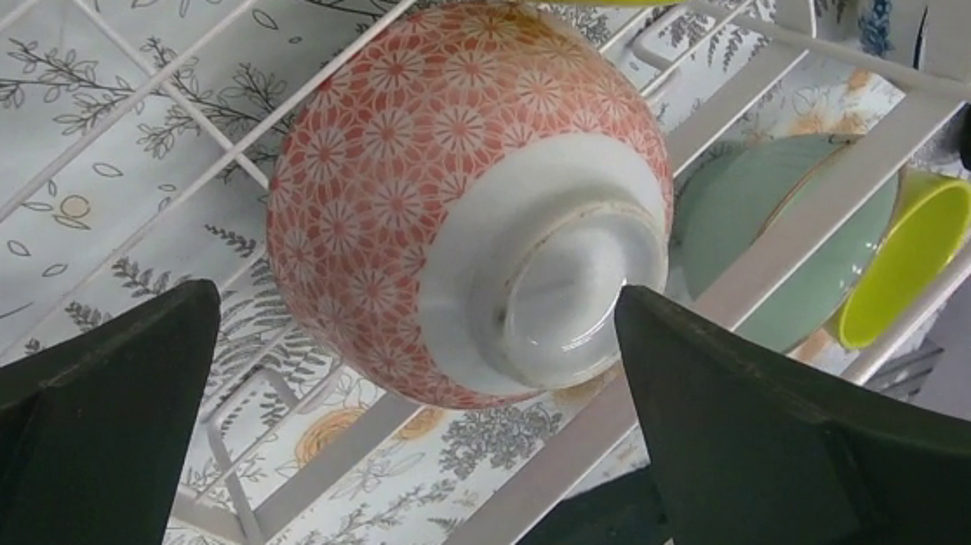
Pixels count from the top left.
Would pulling the rack at <940, 89> to the left bring it closer to the centre of the photo?
yes
Which side of the image centre is crowded by the pale mint bowl at <735, 197>, left or right?
right
Swinging the camera right or left: which one points it more at the pale mint bowl at <735, 197>?
right
